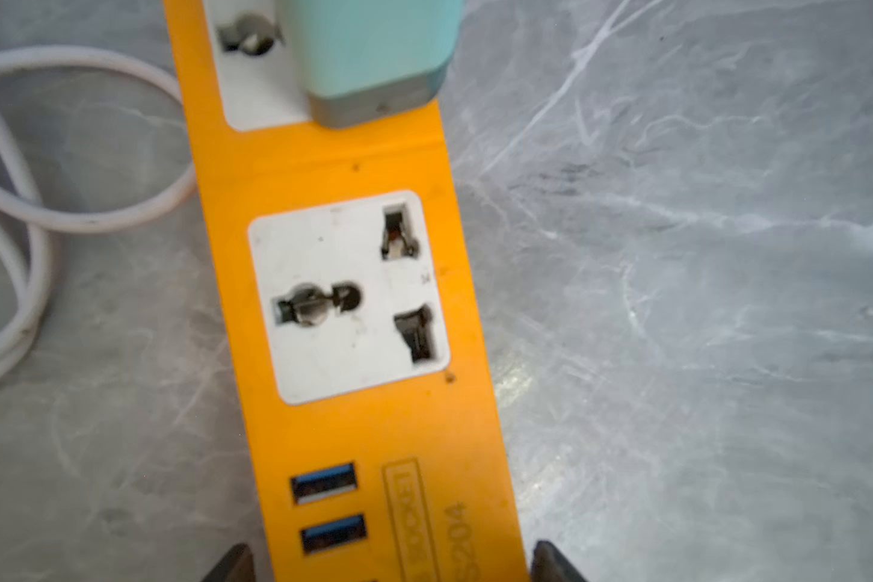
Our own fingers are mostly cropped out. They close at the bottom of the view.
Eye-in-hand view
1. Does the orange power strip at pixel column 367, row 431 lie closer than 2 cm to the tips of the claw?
No.
